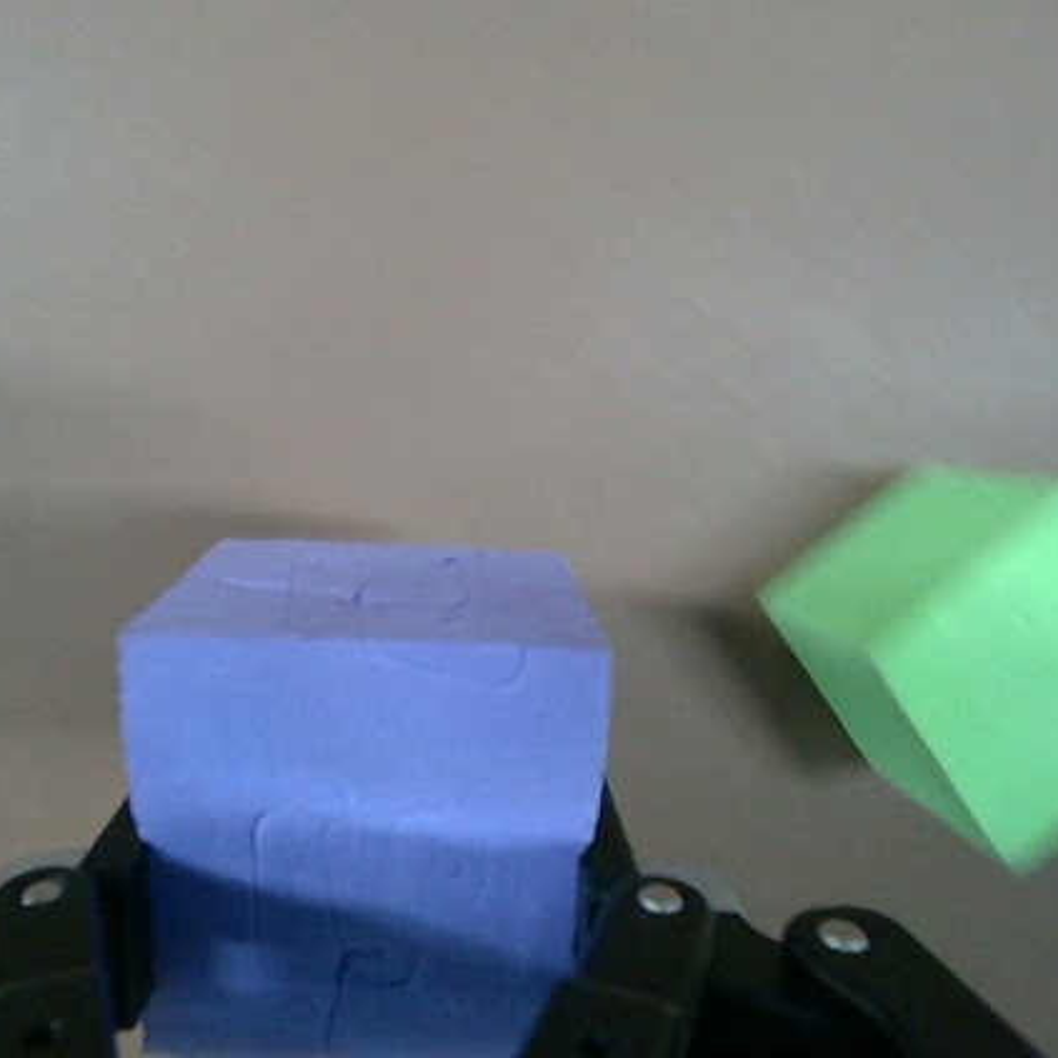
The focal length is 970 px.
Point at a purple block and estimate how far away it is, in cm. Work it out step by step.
Location: (366, 726)
Opposite edges: (134, 795), (599, 800)
Size in the image = sqrt((599 - 134)^2 + (800 - 795)^2) = 465 px
Physical size: about 5.7 cm
Distance = focal length * physical size / size in the image = 970 * 5.7 / 465 = 11.9 cm
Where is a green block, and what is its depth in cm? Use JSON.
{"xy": [1006, 669], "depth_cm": 20.5}
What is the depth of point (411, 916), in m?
0.120
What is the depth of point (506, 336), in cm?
25.6
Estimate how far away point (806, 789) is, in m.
0.268
